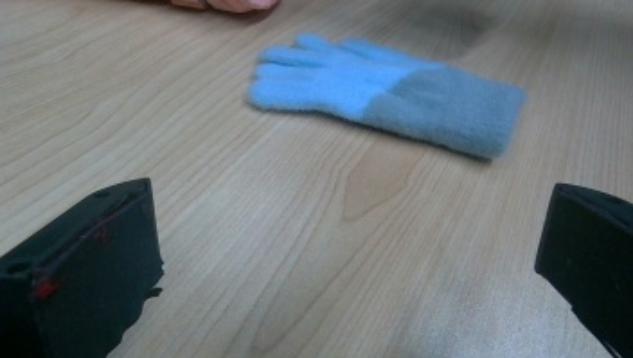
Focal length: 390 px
Which is farther away in this picture, the spot at x=56, y=234 or the spot at x=299, y=168?
a. the spot at x=56, y=234
b. the spot at x=299, y=168
-> b.
Which is farther away in this picture, the matching blue glove at pixel x=389, y=92 or the spot at x=261, y=222?
a. the spot at x=261, y=222
b. the matching blue glove at pixel x=389, y=92
-> b.
Which is farther away in this picture, the spot at x=315, y=205 or the spot at x=121, y=119?
a. the spot at x=121, y=119
b. the spot at x=315, y=205
-> a.
Based on this photo, what's the distance between the spot at x=261, y=222 and the matching blue glove at pixel x=389, y=92?
a. 3.8 centimetres
b. 5.9 centimetres
c. 9.2 centimetres
-> c.
Estimate the real-world distance between the spot at x=315, y=205 and the spot at x=121, y=119.
a. 5.0 centimetres
b. 20.4 centimetres
c. 2.5 centimetres
d. 10.1 centimetres
-> d.
From where this photo was taken, how far away is the spot at x=340, y=170?
a. 29.6 centimetres
b. 9.7 centimetres
c. 17.0 centimetres
-> c.
How far away does the spot at x=312, y=157 sit from the point where this was shot?
a. 9.9 centimetres
b. 30.5 centimetres
c. 17.4 centimetres
-> c.
